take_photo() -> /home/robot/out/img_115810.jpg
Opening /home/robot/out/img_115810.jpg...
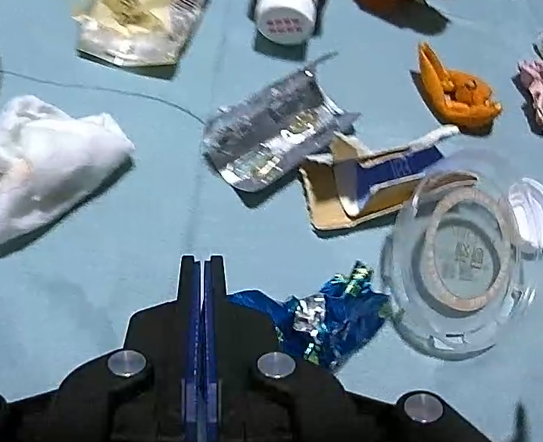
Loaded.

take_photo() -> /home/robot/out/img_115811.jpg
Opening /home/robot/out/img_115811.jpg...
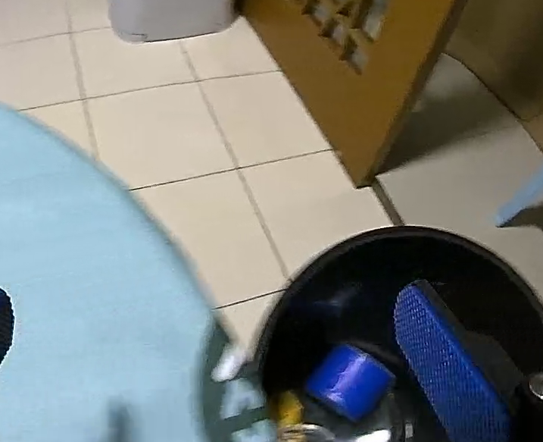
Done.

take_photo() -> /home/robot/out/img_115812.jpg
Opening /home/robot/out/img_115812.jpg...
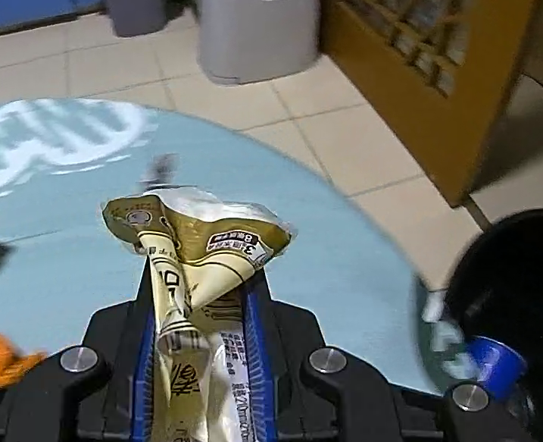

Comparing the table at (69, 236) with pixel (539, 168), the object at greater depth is pixel (539, 168).
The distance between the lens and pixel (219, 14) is one hundred sixteen centimetres.
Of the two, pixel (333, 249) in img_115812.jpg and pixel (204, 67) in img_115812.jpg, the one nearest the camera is pixel (333, 249) in img_115812.jpg.
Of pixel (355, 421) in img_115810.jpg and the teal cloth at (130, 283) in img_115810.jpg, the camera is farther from the teal cloth at (130, 283) in img_115810.jpg.
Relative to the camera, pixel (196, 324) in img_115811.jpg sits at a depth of twenty-one centimetres.
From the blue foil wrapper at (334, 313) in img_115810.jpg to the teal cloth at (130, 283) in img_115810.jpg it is eight centimetres.
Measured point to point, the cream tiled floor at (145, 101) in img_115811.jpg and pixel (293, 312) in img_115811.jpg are ninety-one centimetres apart.
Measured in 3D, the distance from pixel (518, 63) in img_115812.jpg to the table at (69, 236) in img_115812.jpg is eighty-one centimetres.
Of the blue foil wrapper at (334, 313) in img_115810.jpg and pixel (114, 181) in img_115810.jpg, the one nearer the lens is the blue foil wrapper at (334, 313) in img_115810.jpg.
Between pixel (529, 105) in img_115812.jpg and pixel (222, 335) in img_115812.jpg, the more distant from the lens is pixel (529, 105) in img_115812.jpg.
